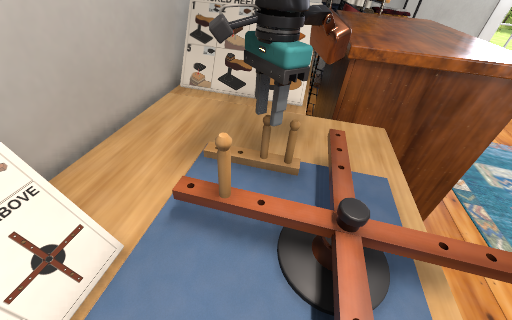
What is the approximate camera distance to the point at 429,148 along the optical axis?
0.759 metres

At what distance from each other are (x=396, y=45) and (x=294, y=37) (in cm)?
51.1

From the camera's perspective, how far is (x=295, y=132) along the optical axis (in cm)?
41.9

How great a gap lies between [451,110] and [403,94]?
5.76 inches

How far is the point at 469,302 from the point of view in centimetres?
109.5

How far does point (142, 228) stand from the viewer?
1.190 feet

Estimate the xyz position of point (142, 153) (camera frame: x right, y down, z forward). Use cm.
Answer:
(-24.8, -1.4, 50.5)

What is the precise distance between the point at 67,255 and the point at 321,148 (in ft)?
1.650

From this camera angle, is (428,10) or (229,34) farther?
(428,10)

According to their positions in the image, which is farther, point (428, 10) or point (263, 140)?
point (428, 10)

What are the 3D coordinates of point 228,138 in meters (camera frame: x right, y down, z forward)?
(-0.030, -0.023, 0.251)

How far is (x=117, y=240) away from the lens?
32.6 centimetres

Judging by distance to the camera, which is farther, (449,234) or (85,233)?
(449,234)

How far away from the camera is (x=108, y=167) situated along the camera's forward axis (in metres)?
0.464

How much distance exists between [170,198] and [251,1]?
2.167 ft

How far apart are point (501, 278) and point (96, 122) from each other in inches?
28.70

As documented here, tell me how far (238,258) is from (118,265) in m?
0.164

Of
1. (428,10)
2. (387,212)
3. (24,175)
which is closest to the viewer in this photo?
(24,175)

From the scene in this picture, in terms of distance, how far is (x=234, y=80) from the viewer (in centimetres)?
76.2

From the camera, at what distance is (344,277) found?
0.234 m

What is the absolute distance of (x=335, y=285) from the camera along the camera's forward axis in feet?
0.776

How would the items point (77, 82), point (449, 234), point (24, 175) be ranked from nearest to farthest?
1. point (24, 175)
2. point (77, 82)
3. point (449, 234)

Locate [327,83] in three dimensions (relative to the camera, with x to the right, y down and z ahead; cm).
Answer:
(34.7, -37.1, 112.1)
